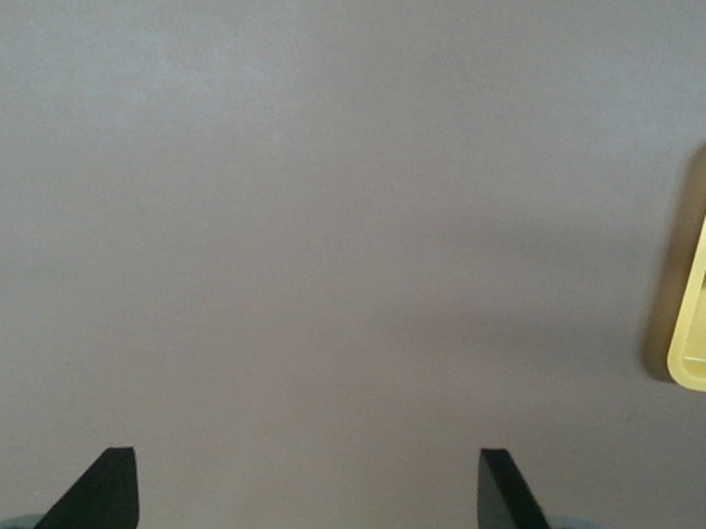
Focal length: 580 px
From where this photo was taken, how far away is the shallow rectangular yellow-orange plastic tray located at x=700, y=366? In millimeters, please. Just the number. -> 614
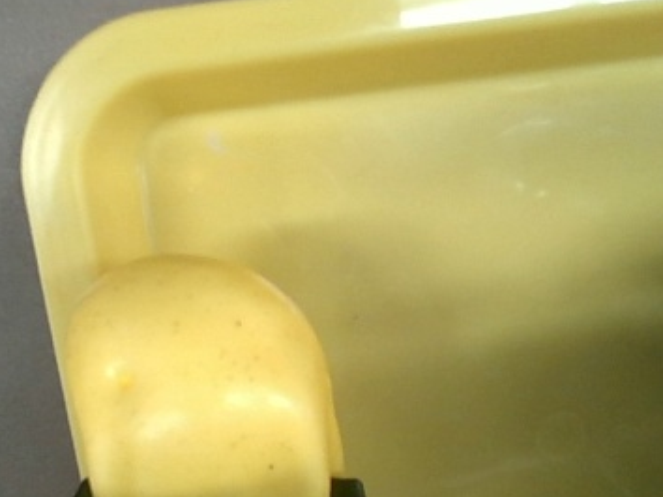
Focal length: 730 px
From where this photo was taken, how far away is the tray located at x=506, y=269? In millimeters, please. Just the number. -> 217
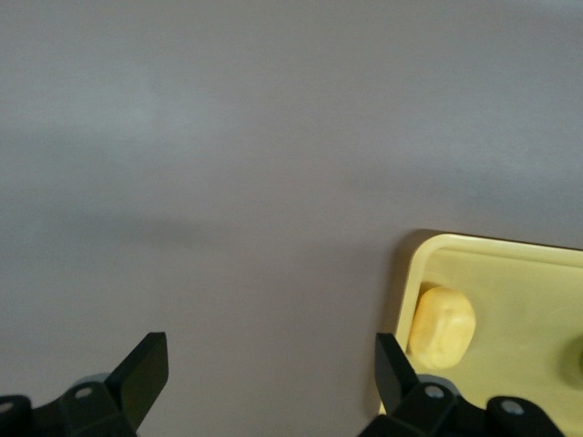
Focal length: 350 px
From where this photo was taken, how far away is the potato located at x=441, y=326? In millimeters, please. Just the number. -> 380
